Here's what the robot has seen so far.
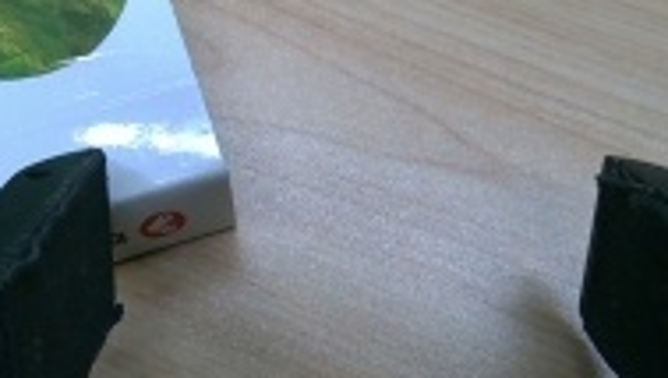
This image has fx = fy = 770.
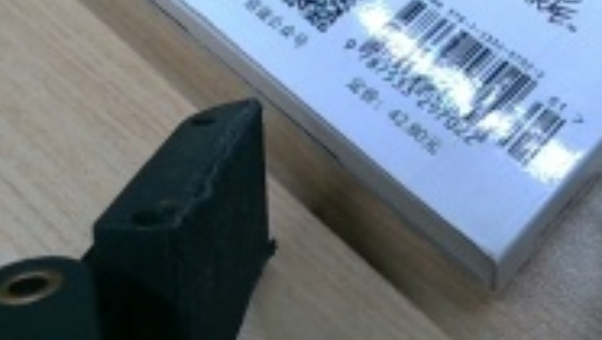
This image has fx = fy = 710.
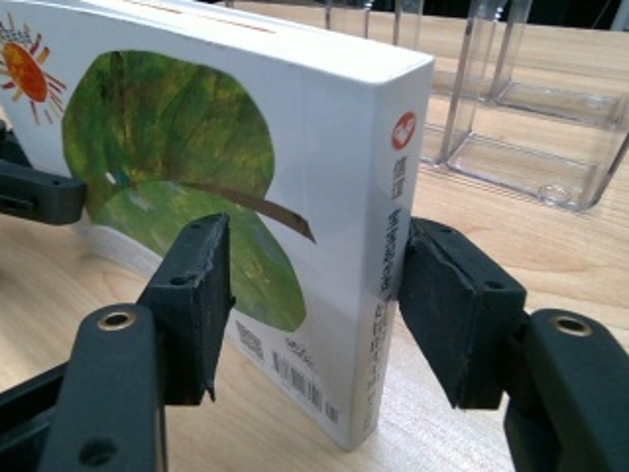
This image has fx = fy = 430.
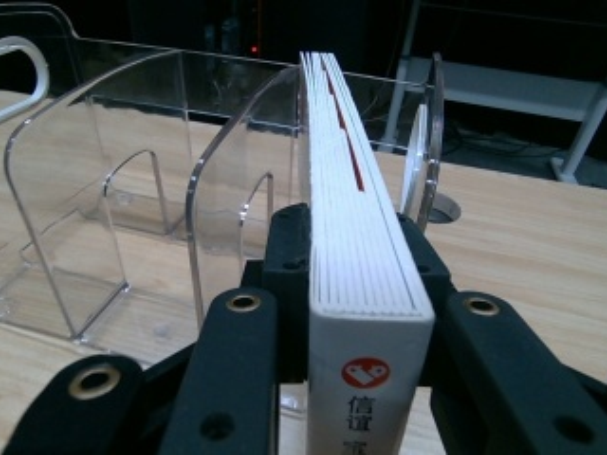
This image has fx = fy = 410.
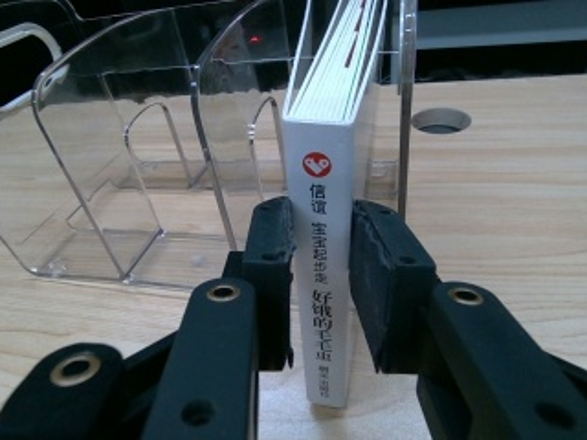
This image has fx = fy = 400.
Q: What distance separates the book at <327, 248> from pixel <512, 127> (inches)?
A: 11.3
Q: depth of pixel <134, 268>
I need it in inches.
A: 9.8
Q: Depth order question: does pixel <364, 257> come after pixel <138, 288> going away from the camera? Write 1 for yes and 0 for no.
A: 0
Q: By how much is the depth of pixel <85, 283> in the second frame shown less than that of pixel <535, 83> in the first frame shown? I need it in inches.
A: 2.6
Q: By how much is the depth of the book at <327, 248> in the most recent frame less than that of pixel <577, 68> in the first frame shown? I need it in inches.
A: 1.1
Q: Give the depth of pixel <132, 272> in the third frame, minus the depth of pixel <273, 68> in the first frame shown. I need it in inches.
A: 3.3
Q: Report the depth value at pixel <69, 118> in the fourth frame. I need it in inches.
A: 7.4
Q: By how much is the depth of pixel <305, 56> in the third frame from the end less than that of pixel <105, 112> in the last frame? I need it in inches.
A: 5.7
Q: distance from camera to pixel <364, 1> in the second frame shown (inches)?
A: 3.8
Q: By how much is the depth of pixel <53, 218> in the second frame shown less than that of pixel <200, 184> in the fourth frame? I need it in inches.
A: 1.1
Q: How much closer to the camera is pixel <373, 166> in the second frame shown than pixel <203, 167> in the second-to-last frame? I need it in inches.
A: 2.3
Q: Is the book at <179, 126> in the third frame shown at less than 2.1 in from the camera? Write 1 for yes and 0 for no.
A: 0
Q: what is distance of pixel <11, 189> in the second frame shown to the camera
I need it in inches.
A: 4.9
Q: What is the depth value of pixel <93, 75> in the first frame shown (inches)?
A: 4.0
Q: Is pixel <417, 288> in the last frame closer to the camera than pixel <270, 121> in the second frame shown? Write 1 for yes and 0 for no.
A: 1
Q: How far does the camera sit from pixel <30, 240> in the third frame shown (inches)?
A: 9.4
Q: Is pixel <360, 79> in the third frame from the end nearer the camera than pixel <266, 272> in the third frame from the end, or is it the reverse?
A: pixel <360, 79> in the third frame from the end
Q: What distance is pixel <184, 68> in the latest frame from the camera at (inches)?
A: 11.3
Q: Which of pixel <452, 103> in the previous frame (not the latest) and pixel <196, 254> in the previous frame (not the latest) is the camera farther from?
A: pixel <452, 103> in the previous frame (not the latest)
